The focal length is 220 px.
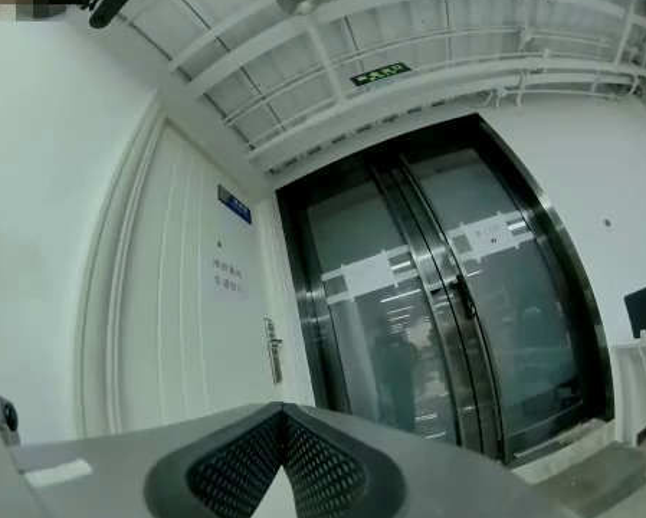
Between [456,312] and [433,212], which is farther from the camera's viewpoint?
[433,212]

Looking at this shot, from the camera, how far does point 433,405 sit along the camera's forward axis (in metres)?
1.045

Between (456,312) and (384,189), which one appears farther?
(384,189)

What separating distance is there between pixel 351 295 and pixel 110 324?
52.33 inches

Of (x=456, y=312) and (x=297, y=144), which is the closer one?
(x=456, y=312)

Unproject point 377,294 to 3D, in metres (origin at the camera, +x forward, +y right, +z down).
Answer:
(1.421, 0.366, 0.227)

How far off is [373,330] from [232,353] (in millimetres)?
914

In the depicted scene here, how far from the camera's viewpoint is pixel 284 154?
5.595 ft

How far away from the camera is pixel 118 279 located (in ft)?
1.338

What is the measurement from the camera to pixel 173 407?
41.9 cm

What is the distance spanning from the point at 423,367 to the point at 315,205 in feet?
4.827

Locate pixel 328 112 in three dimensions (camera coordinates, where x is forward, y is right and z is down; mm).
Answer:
(1410, 61, -1014)

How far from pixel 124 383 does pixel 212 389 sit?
303 millimetres

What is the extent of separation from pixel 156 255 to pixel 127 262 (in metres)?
0.110

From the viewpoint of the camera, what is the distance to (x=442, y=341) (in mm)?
1119

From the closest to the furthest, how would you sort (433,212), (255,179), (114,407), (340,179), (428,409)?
(114,407), (428,409), (433,212), (255,179), (340,179)

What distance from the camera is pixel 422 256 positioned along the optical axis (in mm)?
1404

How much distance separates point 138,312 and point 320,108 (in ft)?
5.621

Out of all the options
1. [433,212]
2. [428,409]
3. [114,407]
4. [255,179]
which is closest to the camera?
[114,407]

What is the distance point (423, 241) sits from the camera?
1.439 m

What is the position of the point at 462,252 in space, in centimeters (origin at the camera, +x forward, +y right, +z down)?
(132.9, 90.8, -6.4)

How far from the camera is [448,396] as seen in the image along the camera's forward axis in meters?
1.040

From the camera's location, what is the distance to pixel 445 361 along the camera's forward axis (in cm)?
112.3
